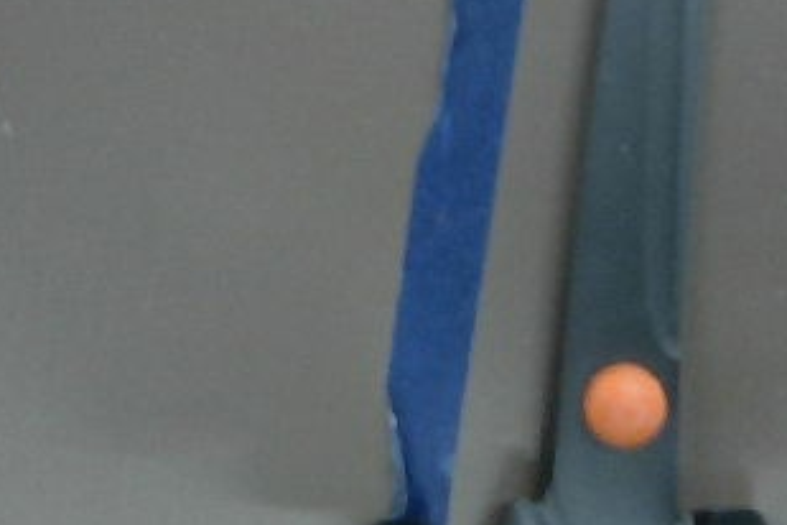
the orange pivot screw span across: 10 mm.
line length the orange pivot screw seen at 622,403 to the blade seen at 612,498: 12 mm.
